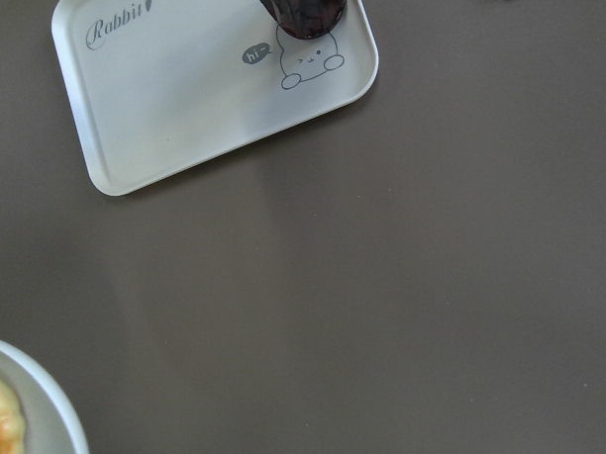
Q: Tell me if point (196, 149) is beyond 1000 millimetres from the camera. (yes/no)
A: no
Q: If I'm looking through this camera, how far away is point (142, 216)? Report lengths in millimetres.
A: roughly 460 millimetres
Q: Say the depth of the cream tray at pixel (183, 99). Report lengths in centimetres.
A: roughly 44.2 centimetres
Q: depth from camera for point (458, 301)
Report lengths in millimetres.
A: roughly 369 millimetres
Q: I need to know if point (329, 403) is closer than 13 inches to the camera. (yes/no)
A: no
